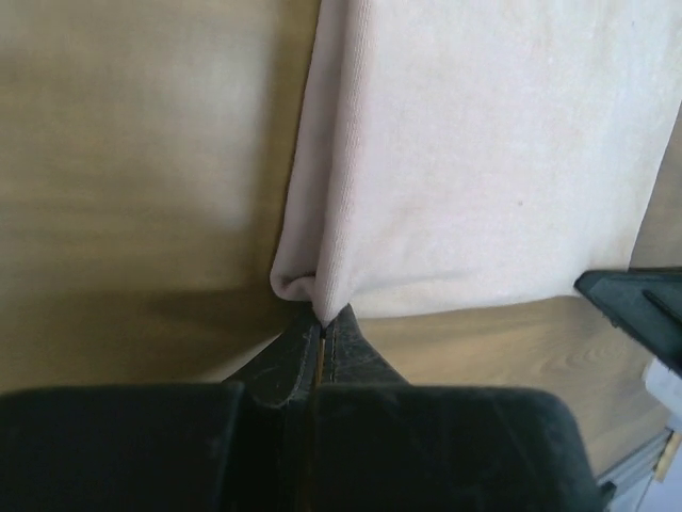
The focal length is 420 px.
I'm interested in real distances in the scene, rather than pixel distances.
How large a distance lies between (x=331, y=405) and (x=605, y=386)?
1.439 feet

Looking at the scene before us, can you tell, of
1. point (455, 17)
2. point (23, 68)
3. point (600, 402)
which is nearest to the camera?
point (23, 68)

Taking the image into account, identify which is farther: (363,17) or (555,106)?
(555,106)

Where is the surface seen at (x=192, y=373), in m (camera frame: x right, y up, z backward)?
(-0.048, -0.035, -0.130)

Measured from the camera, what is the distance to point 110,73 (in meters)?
0.093

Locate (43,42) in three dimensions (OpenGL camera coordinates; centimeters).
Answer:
(-6.2, 4.5, -8.5)

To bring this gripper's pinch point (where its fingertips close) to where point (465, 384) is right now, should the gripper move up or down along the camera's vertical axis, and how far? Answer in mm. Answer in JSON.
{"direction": "down", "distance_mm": 51}

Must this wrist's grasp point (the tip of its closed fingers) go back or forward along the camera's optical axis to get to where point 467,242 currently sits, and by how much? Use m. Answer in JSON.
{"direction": "forward", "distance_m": 0.030}

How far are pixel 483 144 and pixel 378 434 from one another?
0.511ft

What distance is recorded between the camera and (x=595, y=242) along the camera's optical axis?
0.831 ft

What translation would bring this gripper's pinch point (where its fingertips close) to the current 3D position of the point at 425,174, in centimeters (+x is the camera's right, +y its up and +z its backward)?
(3.6, 4.8, -0.3)

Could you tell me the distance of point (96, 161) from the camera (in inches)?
3.81

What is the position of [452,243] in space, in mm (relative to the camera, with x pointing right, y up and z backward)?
(45, 8, -174)

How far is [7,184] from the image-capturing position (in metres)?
0.089

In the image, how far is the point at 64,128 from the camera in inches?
3.60

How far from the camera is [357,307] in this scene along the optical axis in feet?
0.512

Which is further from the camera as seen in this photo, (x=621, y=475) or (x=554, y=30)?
(x=621, y=475)

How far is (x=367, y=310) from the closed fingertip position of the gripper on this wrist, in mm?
18

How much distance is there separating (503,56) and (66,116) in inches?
5.68

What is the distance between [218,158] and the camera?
113 millimetres

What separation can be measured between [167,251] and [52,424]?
0.086m

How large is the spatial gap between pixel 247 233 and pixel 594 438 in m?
0.449

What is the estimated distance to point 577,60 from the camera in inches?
7.18

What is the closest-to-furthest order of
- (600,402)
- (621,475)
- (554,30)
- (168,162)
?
(168,162) → (554,30) → (600,402) → (621,475)

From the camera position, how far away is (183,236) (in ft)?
0.375

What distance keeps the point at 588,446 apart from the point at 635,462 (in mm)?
233

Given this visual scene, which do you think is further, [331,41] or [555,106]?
[555,106]
